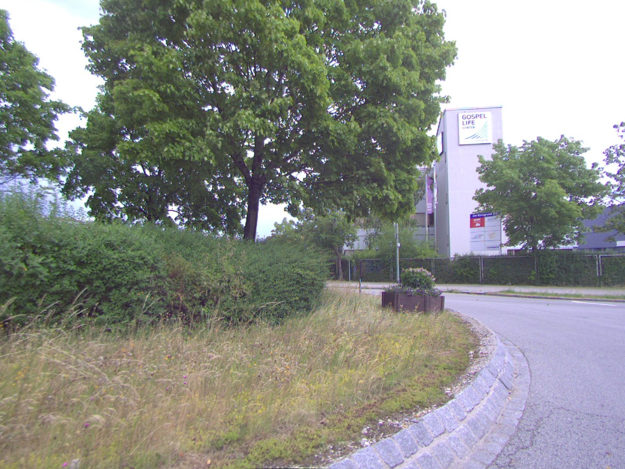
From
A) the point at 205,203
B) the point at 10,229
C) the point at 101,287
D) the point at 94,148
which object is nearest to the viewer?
the point at 10,229

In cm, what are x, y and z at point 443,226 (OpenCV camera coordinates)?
(1433, -88, 4321)

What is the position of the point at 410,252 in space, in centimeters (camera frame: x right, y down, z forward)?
(690, 120, 2759)

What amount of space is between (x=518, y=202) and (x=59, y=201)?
76.7 ft

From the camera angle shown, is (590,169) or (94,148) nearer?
(94,148)

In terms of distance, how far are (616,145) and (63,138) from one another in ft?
97.7

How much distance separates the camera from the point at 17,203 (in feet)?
15.5

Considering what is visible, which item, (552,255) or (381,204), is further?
(552,255)

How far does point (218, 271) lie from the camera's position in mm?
6066

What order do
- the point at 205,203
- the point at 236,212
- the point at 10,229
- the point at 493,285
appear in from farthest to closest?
1. the point at 493,285
2. the point at 205,203
3. the point at 236,212
4. the point at 10,229

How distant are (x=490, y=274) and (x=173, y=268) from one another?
23317 mm

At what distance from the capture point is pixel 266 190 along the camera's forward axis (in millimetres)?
14755

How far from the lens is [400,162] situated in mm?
9093

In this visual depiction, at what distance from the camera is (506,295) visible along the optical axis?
16.7m

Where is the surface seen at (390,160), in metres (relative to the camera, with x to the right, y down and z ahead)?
(1.75, -1.61, 8.78)

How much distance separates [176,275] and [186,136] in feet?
8.59

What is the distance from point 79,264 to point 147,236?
0.95m

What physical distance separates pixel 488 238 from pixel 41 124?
2427cm

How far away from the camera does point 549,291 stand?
17.7 metres

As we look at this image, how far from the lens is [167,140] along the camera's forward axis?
6955 millimetres

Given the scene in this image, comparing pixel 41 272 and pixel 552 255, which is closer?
pixel 41 272

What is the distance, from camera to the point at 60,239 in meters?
4.50

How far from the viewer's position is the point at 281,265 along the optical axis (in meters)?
6.82
